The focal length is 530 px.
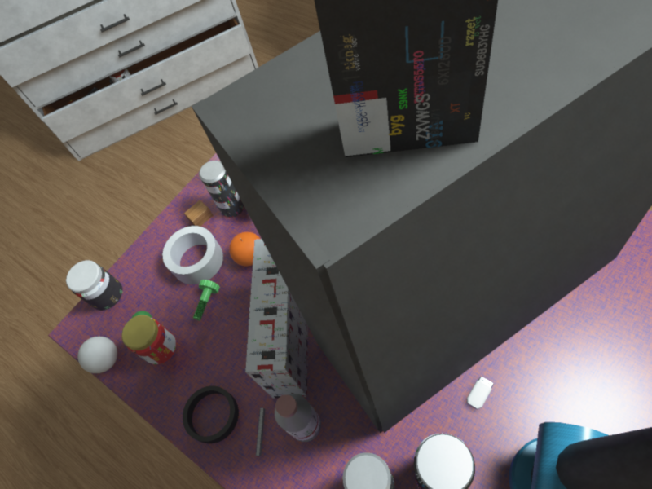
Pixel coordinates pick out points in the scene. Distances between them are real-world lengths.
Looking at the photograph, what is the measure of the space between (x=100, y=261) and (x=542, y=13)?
199.2 cm

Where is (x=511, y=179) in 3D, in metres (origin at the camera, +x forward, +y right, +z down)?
(0.413, 0.145, -0.051)

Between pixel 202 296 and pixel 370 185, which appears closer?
pixel 370 185

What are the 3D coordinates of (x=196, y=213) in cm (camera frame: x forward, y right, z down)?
(110.0, -26.8, -6.3)

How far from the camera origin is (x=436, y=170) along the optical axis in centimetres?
36.5

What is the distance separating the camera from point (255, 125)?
41.2 cm

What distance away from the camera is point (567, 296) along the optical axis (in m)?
0.93

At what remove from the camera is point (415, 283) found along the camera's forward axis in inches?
17.87

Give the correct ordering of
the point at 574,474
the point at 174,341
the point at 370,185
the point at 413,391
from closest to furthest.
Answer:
the point at 370,185 → the point at 574,474 → the point at 413,391 → the point at 174,341

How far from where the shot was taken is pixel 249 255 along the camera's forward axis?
1010 millimetres

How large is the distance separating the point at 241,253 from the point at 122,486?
1.09m

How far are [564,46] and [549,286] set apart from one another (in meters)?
0.47

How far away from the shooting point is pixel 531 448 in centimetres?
78.6

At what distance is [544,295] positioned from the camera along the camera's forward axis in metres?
0.81

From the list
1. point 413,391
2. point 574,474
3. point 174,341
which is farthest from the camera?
point 174,341

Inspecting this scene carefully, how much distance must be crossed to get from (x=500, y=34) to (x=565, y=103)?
0.08 m

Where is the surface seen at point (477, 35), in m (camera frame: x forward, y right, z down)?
(0.292, 0.083, -0.115)

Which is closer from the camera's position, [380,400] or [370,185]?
[370,185]

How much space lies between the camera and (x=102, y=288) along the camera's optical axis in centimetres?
100.3

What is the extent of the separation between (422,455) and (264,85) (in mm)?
520

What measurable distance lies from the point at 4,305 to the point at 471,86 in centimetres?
221.7

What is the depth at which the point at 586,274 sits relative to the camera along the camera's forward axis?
89.0 cm
